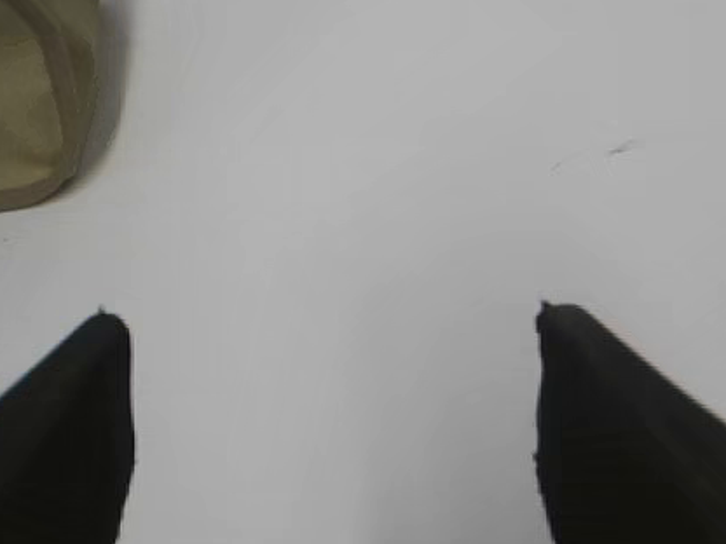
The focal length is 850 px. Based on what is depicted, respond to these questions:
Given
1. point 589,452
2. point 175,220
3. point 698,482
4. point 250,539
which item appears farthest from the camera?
point 175,220

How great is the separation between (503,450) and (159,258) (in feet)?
0.564

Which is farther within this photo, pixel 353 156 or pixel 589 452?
pixel 353 156

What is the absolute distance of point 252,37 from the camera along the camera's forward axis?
0.446m

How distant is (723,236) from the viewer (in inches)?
14.32

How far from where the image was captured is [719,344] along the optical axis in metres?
0.343

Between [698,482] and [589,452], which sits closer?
[698,482]

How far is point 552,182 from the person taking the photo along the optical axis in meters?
0.385

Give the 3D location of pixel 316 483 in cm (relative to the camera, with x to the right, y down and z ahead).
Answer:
(-1.8, 8.0, 33.3)

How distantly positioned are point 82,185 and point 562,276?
230 mm

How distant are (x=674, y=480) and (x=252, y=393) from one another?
0.934 feet

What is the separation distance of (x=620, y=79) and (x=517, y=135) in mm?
59

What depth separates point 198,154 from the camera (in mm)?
414

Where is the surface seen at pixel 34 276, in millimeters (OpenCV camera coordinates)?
(-150, 2, 391)

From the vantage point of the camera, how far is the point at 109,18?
0.465 m

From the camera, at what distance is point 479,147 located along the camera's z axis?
0.398 metres

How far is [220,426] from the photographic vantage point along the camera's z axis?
1.142 feet

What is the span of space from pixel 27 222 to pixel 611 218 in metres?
0.270

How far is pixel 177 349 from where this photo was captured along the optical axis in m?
0.366

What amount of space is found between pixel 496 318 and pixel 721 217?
0.106m

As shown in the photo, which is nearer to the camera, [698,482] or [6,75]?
[698,482]

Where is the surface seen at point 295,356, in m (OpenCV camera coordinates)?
(-0.028, 0.035, 0.359)

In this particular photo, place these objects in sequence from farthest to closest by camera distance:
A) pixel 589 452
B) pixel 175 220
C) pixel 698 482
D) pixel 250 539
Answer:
pixel 175 220 > pixel 250 539 > pixel 589 452 > pixel 698 482
